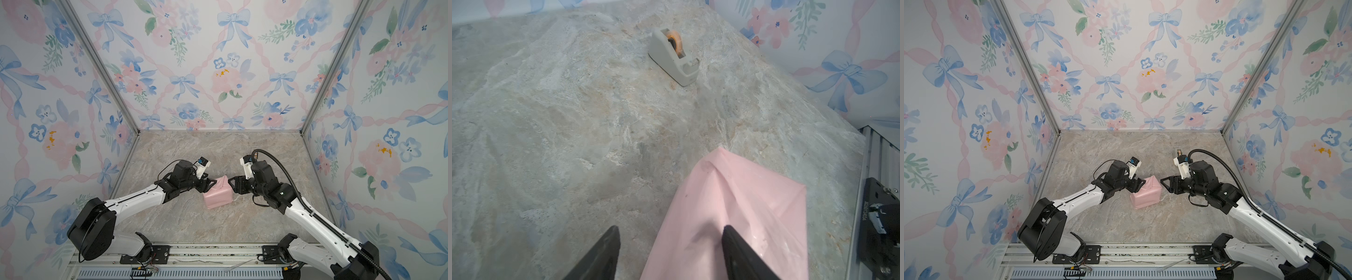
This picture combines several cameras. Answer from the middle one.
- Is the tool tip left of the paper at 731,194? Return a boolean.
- True
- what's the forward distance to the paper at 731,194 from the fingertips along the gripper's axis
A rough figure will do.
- About 0.02 meters
